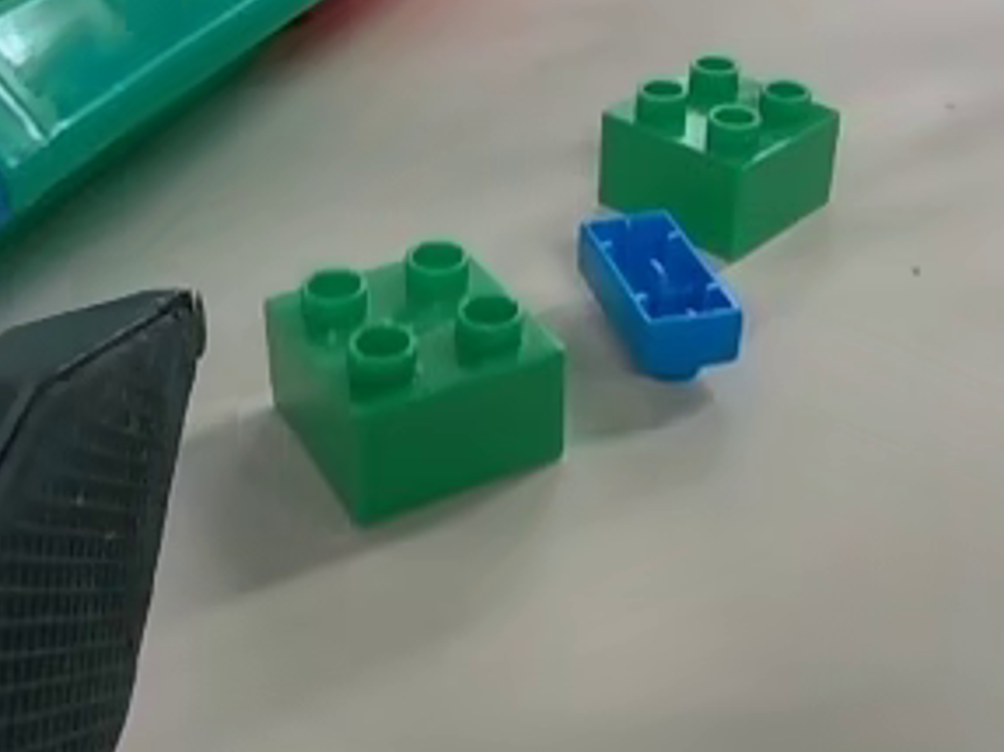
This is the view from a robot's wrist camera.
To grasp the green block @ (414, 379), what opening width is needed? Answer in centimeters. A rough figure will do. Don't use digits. four centimetres
